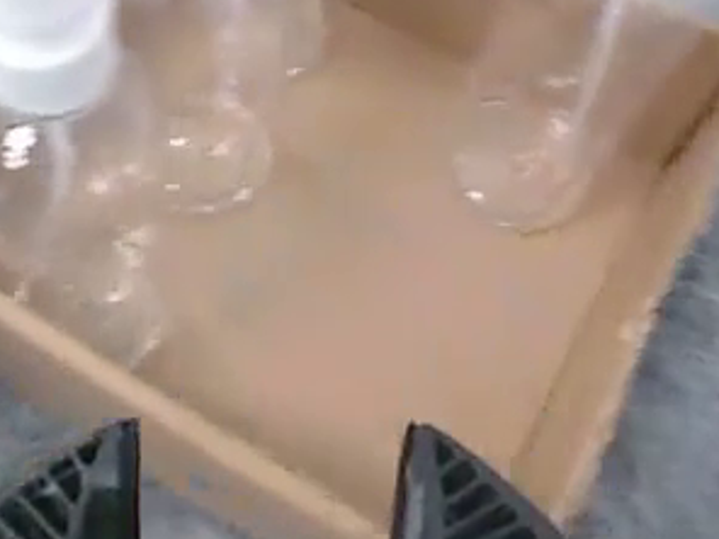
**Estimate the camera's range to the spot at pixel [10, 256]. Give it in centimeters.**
21.7

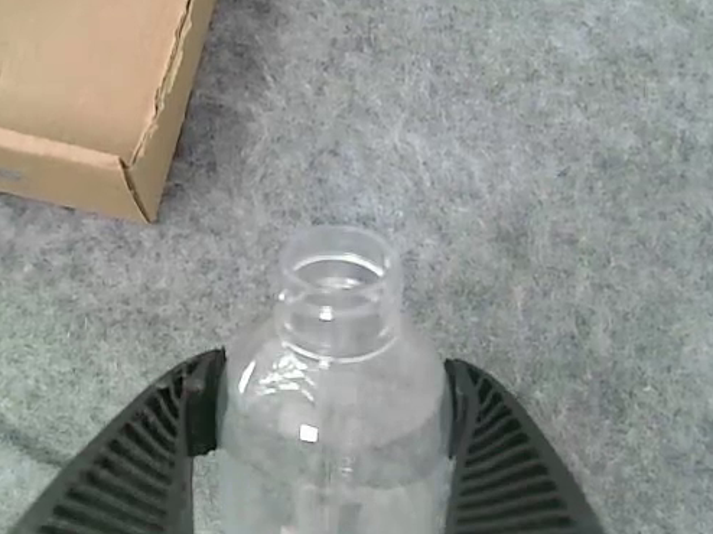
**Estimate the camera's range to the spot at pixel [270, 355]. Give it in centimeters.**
13.4

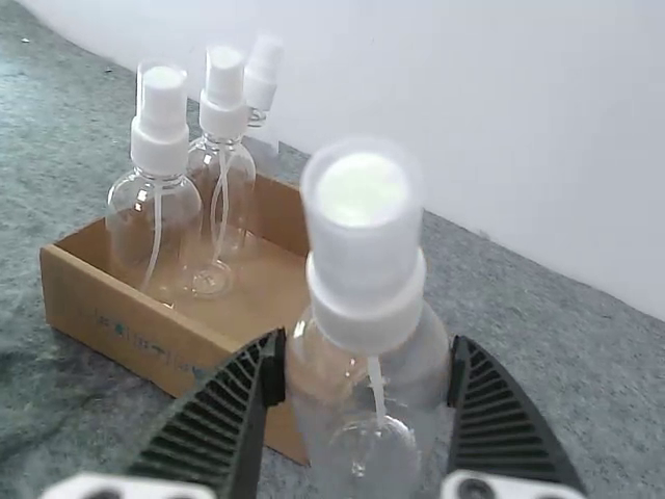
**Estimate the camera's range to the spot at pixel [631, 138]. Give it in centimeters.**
39.5

